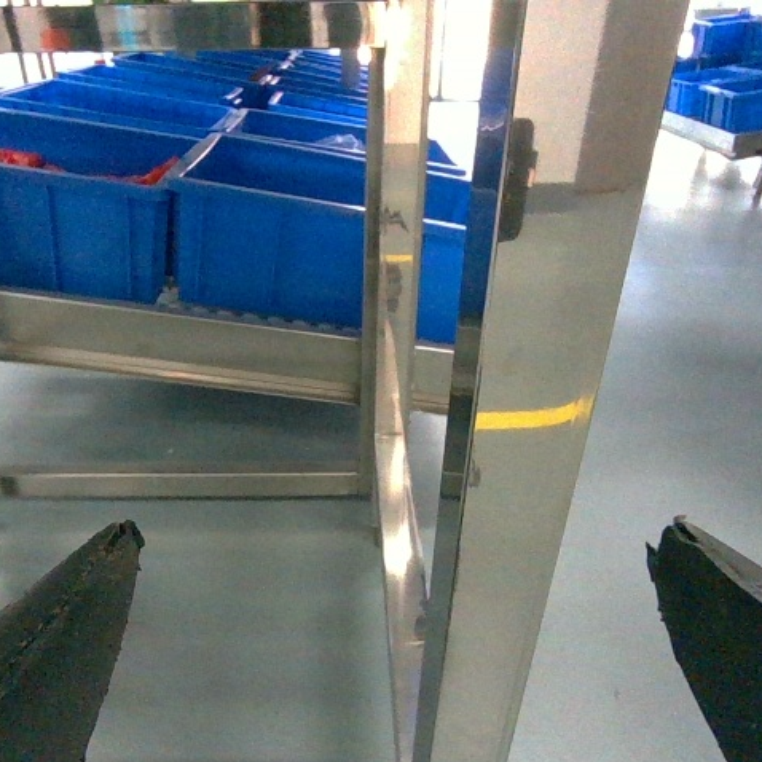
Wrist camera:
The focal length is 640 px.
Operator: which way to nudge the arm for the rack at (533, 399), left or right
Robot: right
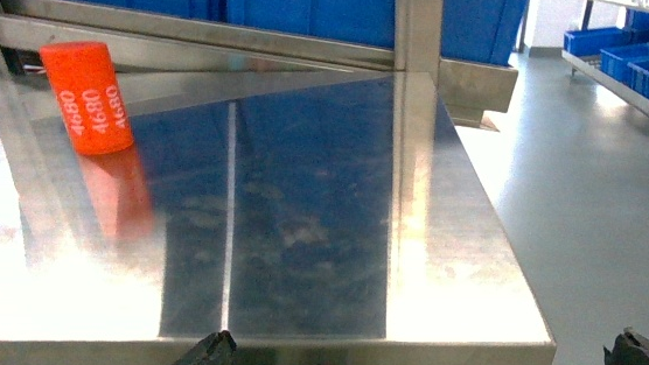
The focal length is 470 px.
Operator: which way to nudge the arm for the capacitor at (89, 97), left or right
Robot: left
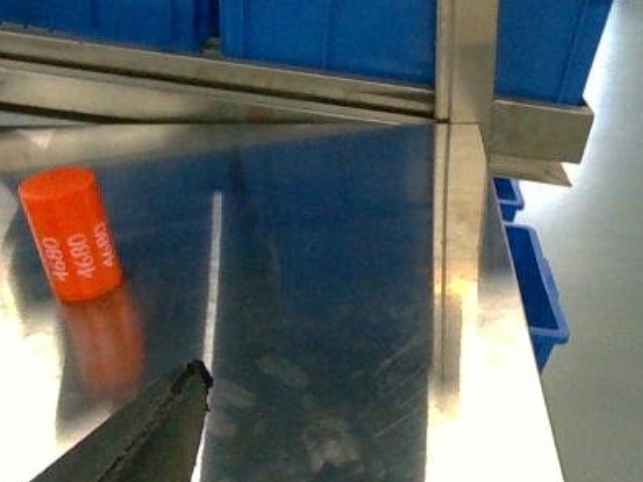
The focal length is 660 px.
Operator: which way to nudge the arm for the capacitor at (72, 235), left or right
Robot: left
